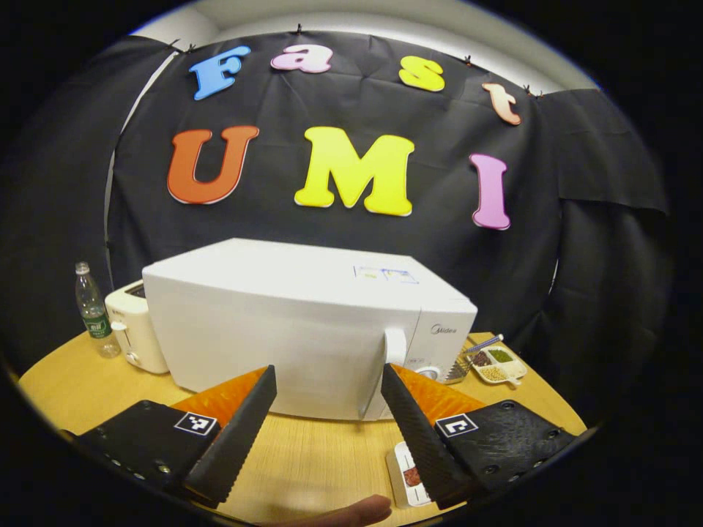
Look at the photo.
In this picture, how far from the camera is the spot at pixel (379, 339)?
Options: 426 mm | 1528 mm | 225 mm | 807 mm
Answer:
225 mm
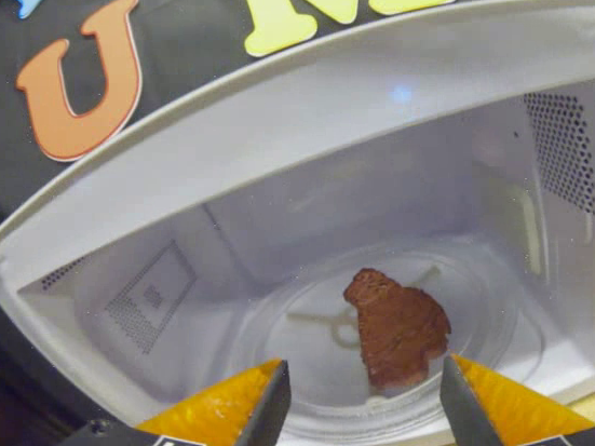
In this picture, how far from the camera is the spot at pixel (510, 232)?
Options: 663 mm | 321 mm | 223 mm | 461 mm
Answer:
223 mm
